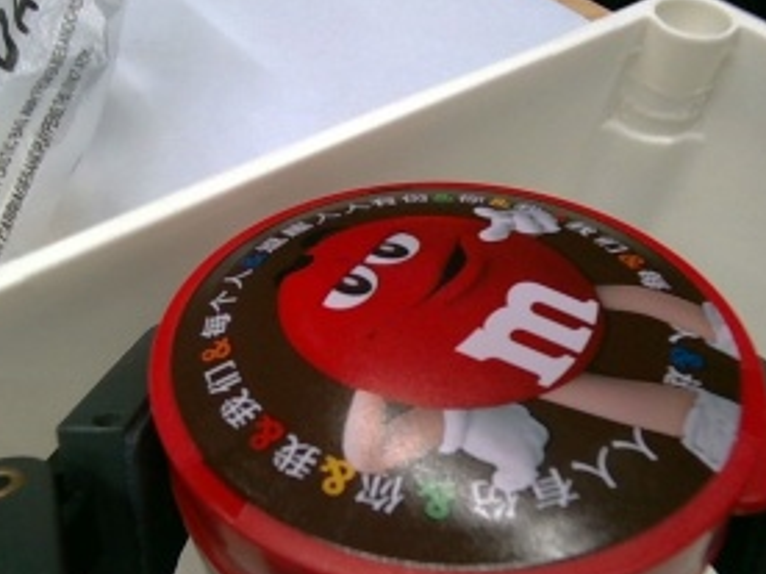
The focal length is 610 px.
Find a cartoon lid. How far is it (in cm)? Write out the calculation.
Pixel: (456, 370)
Edges: (170, 377), (739, 377)
Apparent size = 739 - 170 = 569 px
Physical size ≈ 6.1 cm
Distance from the camera = focal length · physical size / apparent size = 610 · 6.1 / 569 = 6.5 cm
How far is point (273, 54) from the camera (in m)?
0.263
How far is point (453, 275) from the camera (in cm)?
7.4
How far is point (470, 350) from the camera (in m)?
0.064
